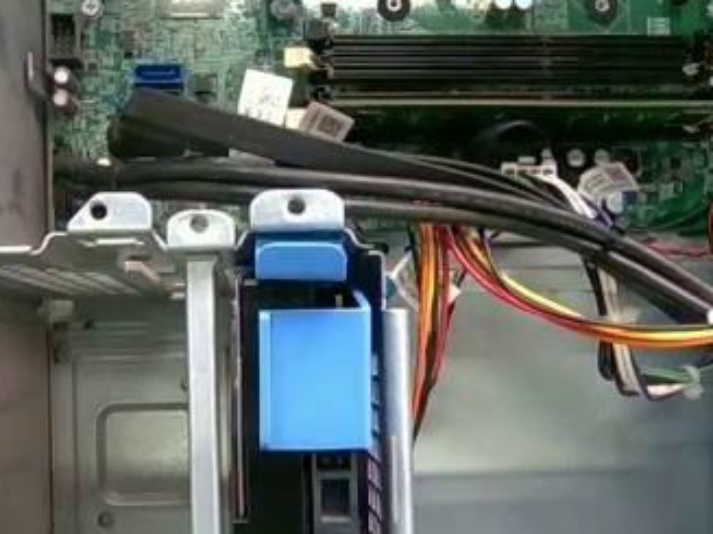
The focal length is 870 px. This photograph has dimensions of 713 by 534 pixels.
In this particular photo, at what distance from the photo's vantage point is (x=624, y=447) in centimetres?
32.6

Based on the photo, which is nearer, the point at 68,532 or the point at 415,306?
the point at 415,306

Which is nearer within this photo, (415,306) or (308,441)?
(308,441)

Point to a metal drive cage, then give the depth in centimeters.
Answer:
(208,484), 15.7 centimeters

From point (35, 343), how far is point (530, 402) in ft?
0.587

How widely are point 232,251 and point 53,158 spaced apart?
143 millimetres

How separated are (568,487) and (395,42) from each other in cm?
17.3

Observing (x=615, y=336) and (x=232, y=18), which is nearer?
(x=615, y=336)

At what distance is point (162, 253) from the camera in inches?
7.15

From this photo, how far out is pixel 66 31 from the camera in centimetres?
29.3

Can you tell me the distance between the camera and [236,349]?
16.5cm

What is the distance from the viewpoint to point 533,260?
1.069ft

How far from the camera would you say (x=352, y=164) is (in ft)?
0.774

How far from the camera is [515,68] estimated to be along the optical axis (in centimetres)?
30.9

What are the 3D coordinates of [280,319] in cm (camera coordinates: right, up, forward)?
(-1.4, -1.0, 15.8)

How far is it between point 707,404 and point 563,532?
0.241 feet

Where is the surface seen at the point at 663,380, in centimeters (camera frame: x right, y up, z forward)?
(10.1, -3.8, 28.7)

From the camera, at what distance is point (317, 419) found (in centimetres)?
15.7

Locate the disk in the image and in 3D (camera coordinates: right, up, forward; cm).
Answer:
[315, 484], at (-0.8, -4.1, 16.0)
